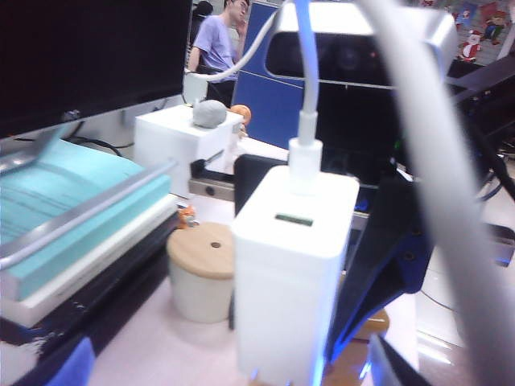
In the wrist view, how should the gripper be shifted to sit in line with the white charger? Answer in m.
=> 0.018 meters to the right and 0.008 meters up in the tool frame.
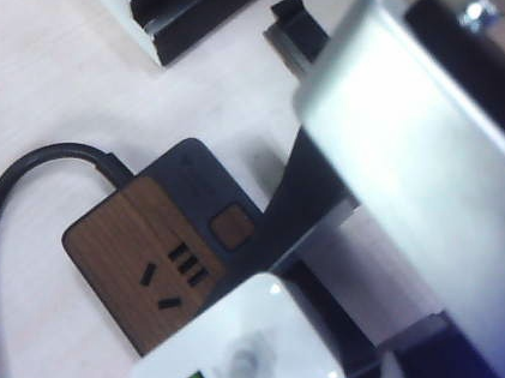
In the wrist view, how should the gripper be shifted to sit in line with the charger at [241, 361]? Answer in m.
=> 0.013 meters to the right and 0.038 meters down in the tool frame.
